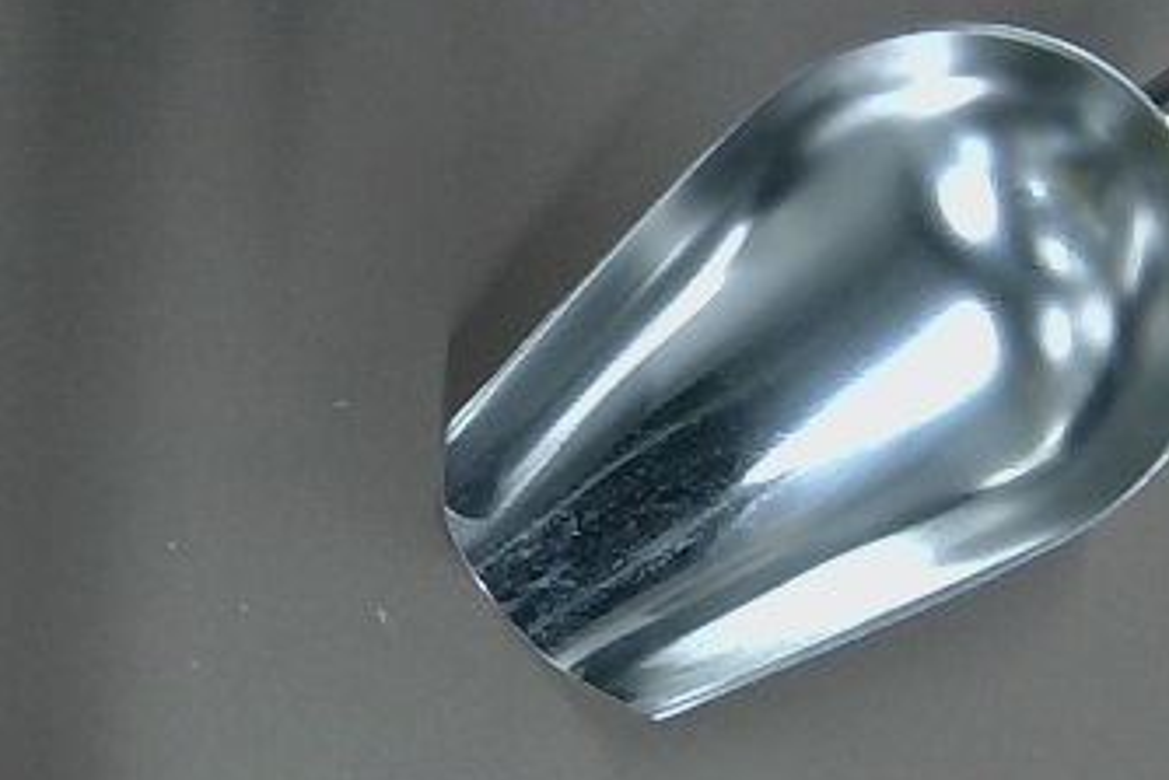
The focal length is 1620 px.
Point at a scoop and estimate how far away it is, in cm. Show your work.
Position in the image: (859, 414)
Opposite edges: (959, 30), (1164, 459)
Apparent span = √((1164 - 959)² + (459 - 30)²) = 475 px
True span ≈ 8.5 cm
Distance = focal length × true span / apparent span = 1620 × 8.5 / 475 = 29.0 cm
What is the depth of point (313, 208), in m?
0.314
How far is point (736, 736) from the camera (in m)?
0.329
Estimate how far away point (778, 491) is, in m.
0.304
